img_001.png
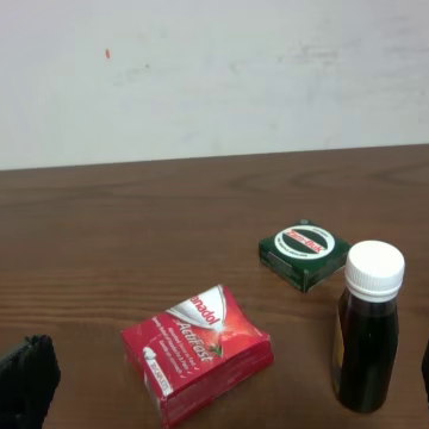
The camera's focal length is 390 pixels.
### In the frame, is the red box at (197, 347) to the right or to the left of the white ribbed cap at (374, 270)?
left

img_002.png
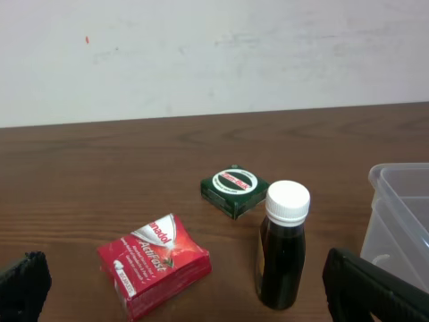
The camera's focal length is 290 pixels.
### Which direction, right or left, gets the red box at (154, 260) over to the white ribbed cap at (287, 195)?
right

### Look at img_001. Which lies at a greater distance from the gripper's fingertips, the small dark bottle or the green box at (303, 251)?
the green box

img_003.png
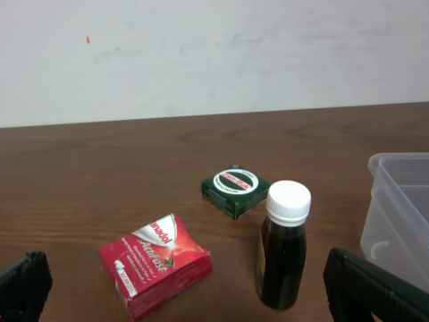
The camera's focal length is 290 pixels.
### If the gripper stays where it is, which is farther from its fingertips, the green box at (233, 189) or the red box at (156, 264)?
the green box

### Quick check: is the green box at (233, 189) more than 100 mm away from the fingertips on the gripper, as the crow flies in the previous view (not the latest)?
yep

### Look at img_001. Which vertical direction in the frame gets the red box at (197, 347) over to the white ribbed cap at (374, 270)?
up

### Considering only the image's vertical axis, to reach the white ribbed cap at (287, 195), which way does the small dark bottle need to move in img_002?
up

